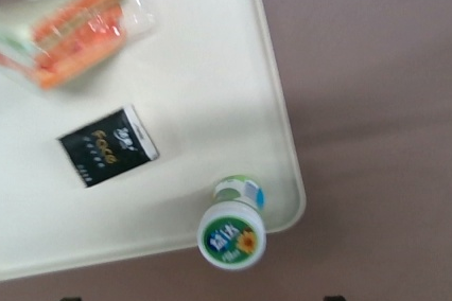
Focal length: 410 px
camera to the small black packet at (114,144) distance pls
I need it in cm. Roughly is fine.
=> 37
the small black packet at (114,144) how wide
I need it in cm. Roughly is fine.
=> 5
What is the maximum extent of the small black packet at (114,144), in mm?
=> 73
